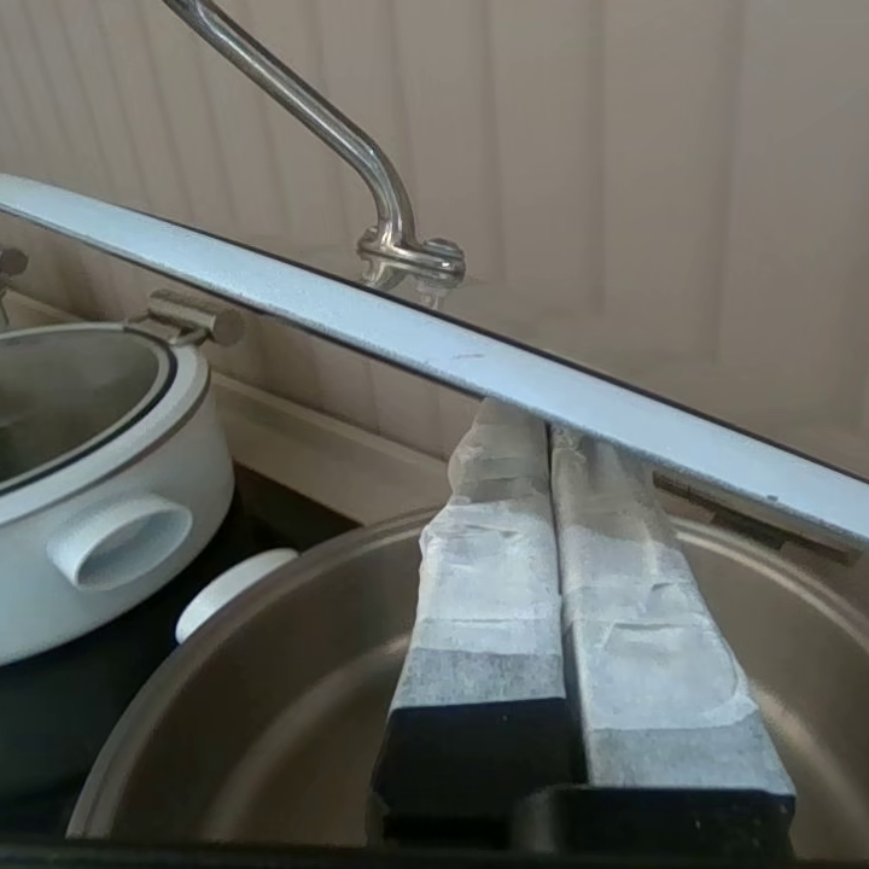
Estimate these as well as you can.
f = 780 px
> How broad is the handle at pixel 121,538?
50 mm
